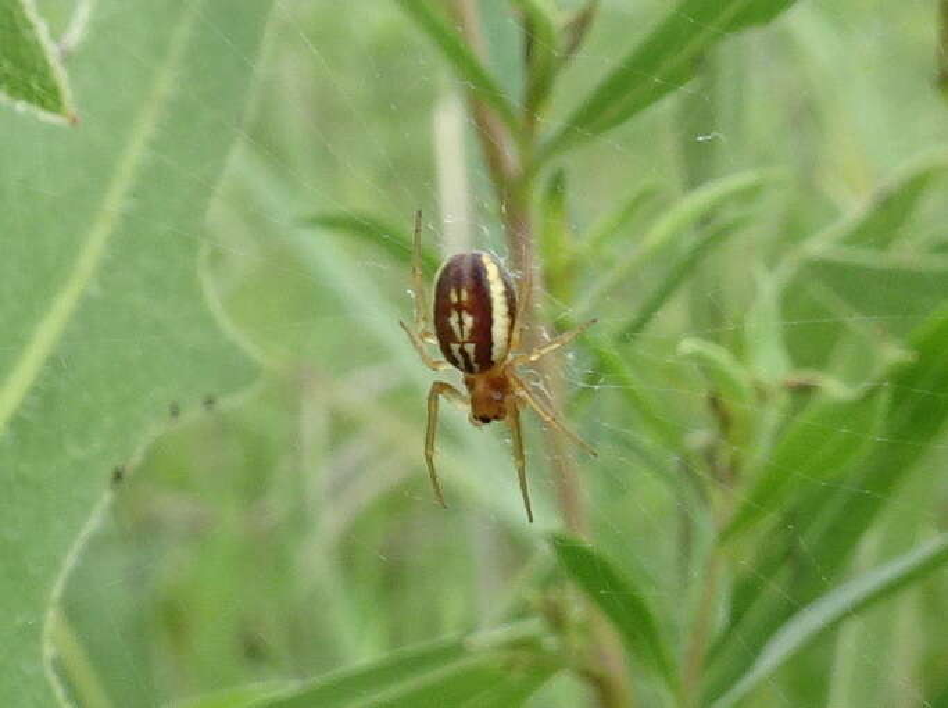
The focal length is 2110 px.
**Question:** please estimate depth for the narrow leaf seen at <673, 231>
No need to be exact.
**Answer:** Roughly 4 inches.

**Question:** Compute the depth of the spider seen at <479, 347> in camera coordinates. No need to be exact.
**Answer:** Roughly 5 inches.

